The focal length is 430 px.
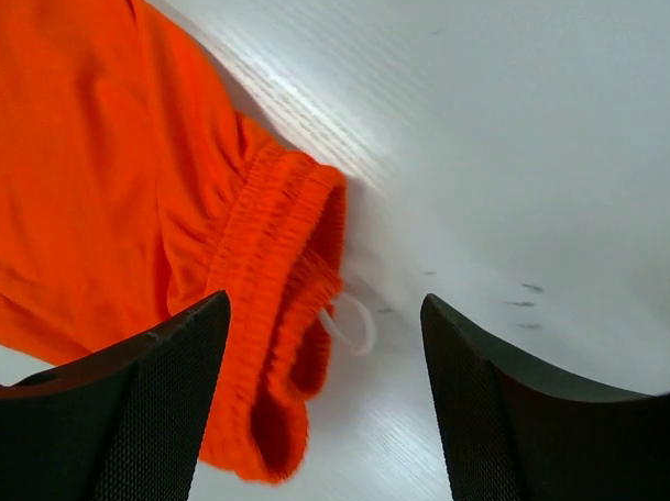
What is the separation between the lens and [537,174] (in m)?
0.24

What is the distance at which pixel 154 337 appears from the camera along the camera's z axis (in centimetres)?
10.5

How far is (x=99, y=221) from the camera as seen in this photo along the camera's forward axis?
283 mm

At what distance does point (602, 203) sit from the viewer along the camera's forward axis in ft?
0.78

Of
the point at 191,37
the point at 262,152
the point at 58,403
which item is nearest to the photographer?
the point at 58,403

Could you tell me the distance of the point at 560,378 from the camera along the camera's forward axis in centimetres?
8.1

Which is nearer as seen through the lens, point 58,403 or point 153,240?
point 58,403

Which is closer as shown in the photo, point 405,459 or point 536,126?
point 536,126

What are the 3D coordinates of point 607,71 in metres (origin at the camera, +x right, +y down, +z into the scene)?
(0.144, -0.095, 0.228)

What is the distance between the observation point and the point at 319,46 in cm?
25.8

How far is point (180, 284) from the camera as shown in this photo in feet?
0.81

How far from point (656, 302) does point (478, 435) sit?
20.8 cm

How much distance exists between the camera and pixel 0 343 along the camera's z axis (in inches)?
12.69

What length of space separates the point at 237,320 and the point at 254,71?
15.3 centimetres

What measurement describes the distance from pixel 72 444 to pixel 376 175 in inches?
8.56

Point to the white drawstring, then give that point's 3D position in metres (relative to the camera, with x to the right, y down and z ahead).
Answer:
(354, 322), at (0.013, 0.046, 0.278)

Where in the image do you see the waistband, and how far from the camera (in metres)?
(277, 305), 0.209 metres

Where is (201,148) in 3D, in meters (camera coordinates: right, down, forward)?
(-0.074, -0.057, 0.248)

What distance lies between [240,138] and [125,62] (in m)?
0.10
